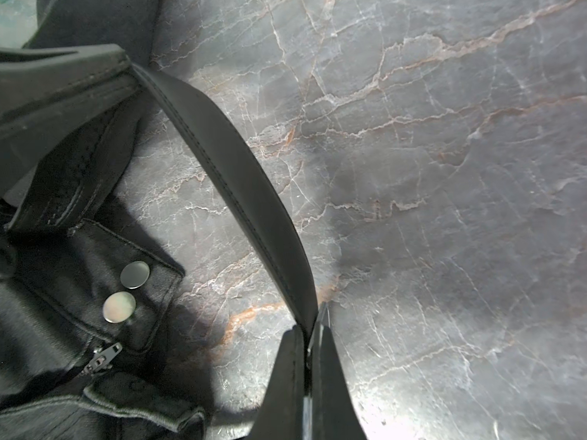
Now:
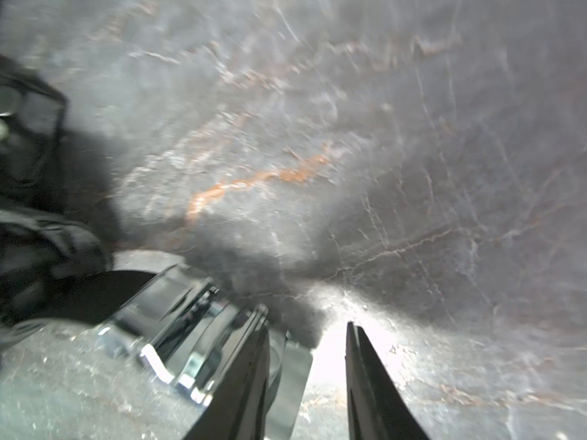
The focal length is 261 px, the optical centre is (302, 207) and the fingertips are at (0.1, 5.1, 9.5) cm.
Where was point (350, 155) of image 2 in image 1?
[355, 284]
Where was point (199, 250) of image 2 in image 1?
[235, 365]
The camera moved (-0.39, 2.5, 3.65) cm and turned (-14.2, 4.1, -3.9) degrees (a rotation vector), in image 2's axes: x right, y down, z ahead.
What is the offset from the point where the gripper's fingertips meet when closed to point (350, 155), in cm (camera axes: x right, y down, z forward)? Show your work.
In image 1: (355, 284)
Lens distortion: small, but non-square pixels can throw off triangulation
Estimated depth ≈ 11.0 cm
Right of the camera ≈ 2.0 cm
Down from the camera ≈ -2.0 cm
Offset = (right, down, depth) - fingertips = (2.0, -2.0, 11.0) - (0.1, 5.1, 9.5) = (1.9, -7.1, 1.5) cm
Is that point where the fingertips would close? no
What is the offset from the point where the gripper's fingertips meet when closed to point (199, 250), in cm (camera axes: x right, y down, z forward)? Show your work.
In image 1: (235, 365)
Lens distortion: small, but non-square pixels can throw off triangulation
Estimated depth ≈ 14.1 cm
Right of the camera = (x - centre x) · depth / focal length = (199 - 302) · 14.1 / 261 = -5.6 cm
Down from the camera = (y - centre y) · depth / focal length = (250 - 207) · 14.1 / 261 = 2.3 cm
Offset = (right, down, depth) - fingertips = (-5.6, 2.3, 14.1) - (0.1, 5.1, 9.5) = (-5.7, -2.8, 4.6) cm
Is that point where the fingertips would close? no
